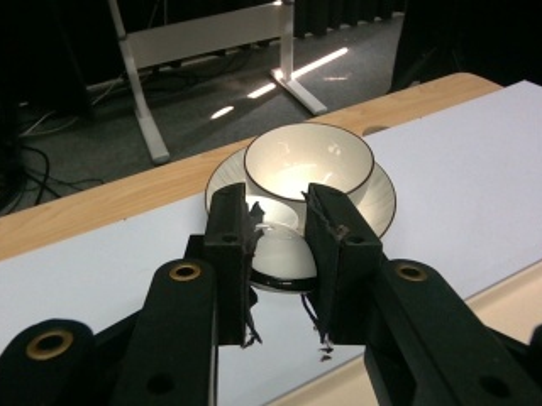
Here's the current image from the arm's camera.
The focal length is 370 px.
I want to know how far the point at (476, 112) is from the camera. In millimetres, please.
513

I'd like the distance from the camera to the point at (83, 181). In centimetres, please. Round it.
142

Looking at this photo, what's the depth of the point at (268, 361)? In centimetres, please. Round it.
27

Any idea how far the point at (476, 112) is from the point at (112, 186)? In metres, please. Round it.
0.49

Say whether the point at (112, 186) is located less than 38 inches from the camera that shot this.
yes

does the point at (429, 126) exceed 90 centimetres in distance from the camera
no

